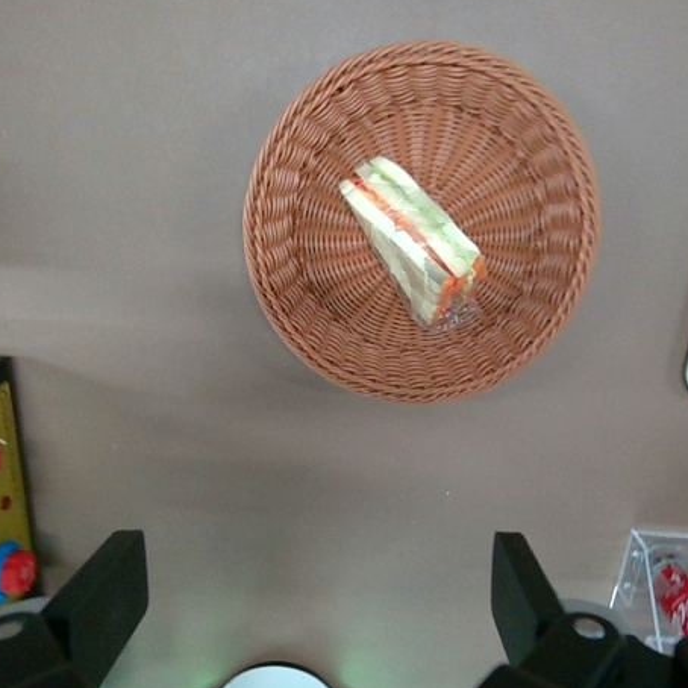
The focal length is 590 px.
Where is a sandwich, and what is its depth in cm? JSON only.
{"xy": [414, 241], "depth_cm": 43.4}
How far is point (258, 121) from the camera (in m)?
0.511
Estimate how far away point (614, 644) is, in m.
0.099
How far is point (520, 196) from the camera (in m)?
0.516
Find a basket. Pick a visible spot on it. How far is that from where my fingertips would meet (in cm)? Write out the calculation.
Where the fingertips would meet: pixel (324, 540), depth ≈ 16.3 cm
Basket: pixel (318, 306), depth ≈ 54.4 cm
Forward = object depth - fingertip depth = 54.4 - 16.3 = 38.1 cm
Right of the fingertips ≈ -3.3 cm
Down from the fingertips ≈ -9.4 cm
Distance = √(forward² + right² + down²) = √(38.1² + (-3.3)² + (-9.4)²) = 39.4 cm
